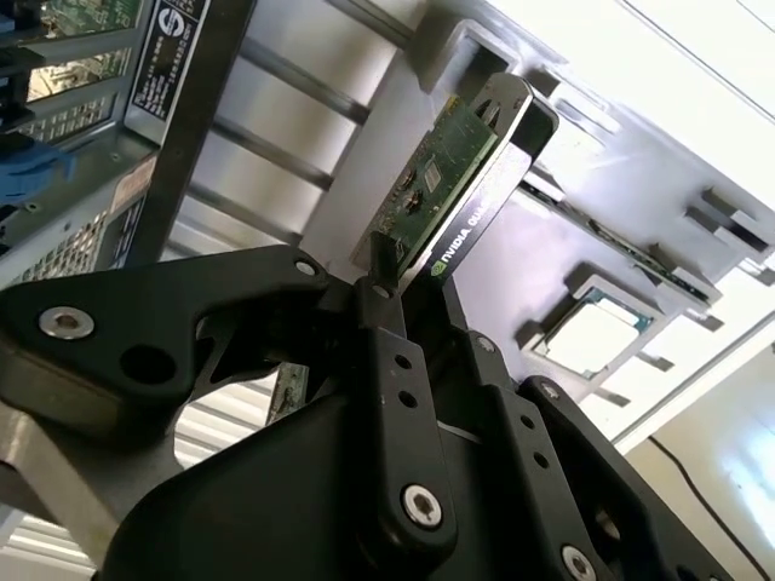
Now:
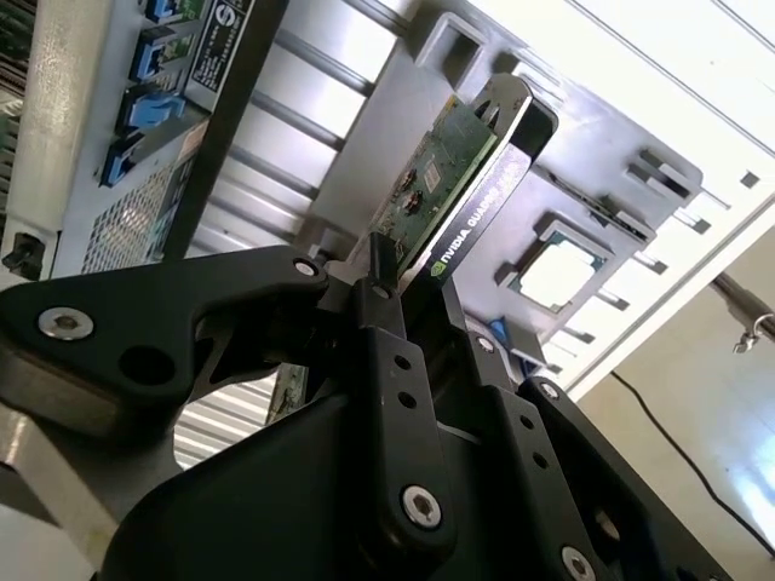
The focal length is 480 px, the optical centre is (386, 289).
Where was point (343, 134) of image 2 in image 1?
[330, 170]
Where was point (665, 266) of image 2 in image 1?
[720, 322]
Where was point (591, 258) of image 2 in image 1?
[635, 318]
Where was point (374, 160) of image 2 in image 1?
[369, 201]
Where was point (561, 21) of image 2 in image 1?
[610, 28]
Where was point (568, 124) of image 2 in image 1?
[614, 157]
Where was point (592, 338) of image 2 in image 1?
[627, 401]
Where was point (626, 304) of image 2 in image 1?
[670, 364]
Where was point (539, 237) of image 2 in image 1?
[572, 294]
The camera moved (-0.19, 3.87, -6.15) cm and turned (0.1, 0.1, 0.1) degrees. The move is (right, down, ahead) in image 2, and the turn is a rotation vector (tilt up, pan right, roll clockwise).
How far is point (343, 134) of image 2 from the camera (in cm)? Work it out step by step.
In image 1: (330, 170)
Lens distortion: small
Corrected for the turn = (330, 170) rotated by (-0.1, -0.1, -0.1) degrees = (329, 171)
Disparity in y = 171 - 134 = 37 px
Pixels from centre = 171 - 289 = -118 px
Depth = (focal length * move down - pixels from centre * move ahead) / disparity = (480 * 3.87 - (-118) * (-6.15)) / 37 = (1857.6 - 725.7) / 37 = 1131.9 / 37 = 30.6 cm
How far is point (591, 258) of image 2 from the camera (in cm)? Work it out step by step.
In image 1: (635, 318)
Lens distortion: small
Corrected for the turn = (635, 318) rotated by (-0.1, -0.1, -0.1) degrees = (634, 318)
Disparity in y = 318 - 258 = 60 px
Pixels from centre = 318 - 289 = 29 px
Depth = (focal length * move down - pixels from centre * move ahead) / disparity = (480 * 3.87 - 29 * (-6.15)) / 60 = (1857.6 - (-178.35)) / 60 = 2035.95 / 60 = 33.9 cm
